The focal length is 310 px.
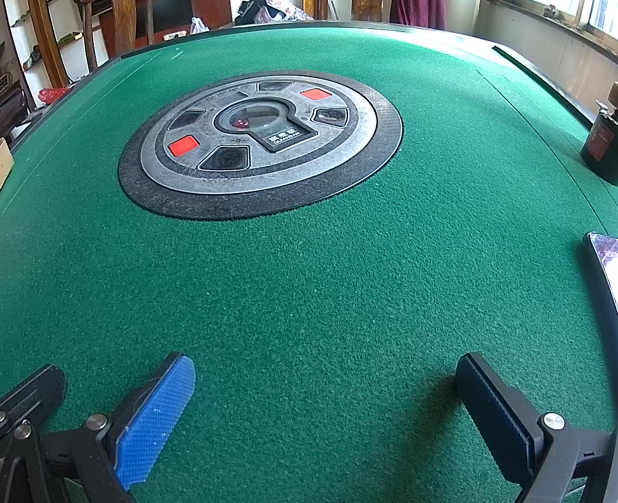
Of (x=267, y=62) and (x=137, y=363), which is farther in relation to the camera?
(x=267, y=62)

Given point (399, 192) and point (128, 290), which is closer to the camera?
point (128, 290)

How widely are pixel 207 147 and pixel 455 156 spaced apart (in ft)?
0.585

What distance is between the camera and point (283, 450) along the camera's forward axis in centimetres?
9.4

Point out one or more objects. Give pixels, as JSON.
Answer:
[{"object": "dark corked bottle", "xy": [612, 143]}]

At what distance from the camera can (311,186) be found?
6.98 inches

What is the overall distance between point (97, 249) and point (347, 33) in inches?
19.93

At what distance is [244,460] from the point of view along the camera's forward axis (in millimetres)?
92

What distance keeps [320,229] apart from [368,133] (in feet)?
0.332

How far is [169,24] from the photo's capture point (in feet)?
5.435

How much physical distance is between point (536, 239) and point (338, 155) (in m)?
0.135

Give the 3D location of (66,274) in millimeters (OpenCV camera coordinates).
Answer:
(-148, 12, 148)

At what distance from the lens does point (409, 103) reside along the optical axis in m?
0.248

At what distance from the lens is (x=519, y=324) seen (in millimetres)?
117

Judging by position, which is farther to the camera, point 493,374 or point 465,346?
point 465,346

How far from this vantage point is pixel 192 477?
8.6 cm

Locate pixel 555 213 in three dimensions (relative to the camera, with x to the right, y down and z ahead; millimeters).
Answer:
(164, -28, 160)

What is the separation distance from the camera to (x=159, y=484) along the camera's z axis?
83 millimetres
